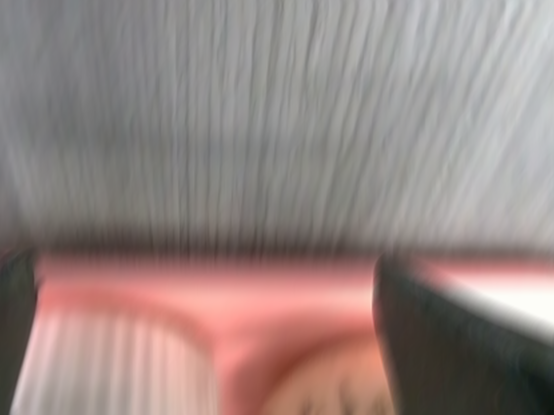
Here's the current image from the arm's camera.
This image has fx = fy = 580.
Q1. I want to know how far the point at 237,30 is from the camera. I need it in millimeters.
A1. 119 mm

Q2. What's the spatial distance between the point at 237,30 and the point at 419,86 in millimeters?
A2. 44 mm

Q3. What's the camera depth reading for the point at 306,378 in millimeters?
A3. 185 mm

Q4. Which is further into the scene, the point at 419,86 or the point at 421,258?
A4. the point at 421,258

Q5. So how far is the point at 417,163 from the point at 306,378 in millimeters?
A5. 78 mm

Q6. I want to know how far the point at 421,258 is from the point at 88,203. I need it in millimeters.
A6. 100 mm

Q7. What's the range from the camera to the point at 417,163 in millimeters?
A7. 152 mm

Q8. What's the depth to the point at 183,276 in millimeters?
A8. 163 mm

